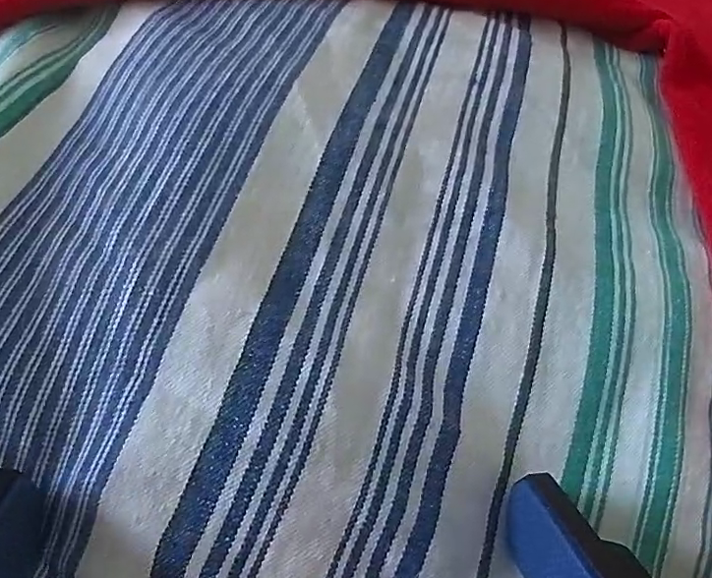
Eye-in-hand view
far object the striped bed at (178, 268) vs the spot at pixel (368, 545): the striped bed at (178, 268)
line length the spot at pixel (32, 470) to the striped bed at (178, 268): 49 millimetres
front-most of the spot at pixel (502, 292), the spot at pixel (211, 432): the spot at pixel (211, 432)
